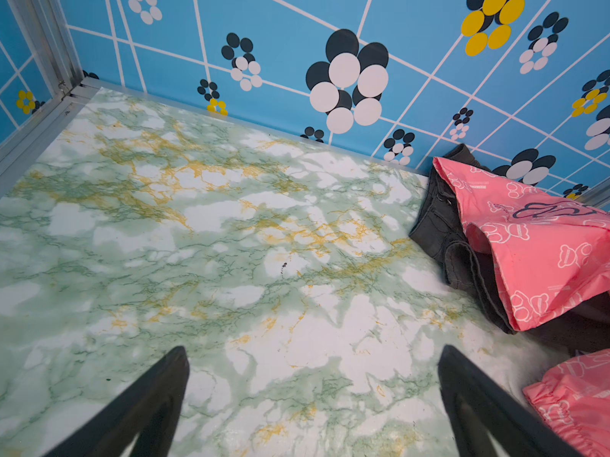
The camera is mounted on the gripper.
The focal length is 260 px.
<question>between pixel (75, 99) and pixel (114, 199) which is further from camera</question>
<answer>Pixel (75, 99).</answer>
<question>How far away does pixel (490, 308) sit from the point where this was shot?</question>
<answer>15.8 inches.</answer>
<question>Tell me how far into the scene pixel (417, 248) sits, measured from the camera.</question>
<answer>17.4 inches.</answer>
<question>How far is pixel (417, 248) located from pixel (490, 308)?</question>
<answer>5.3 inches.</answer>
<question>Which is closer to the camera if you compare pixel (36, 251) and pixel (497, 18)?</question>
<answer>Pixel (36, 251).</answer>
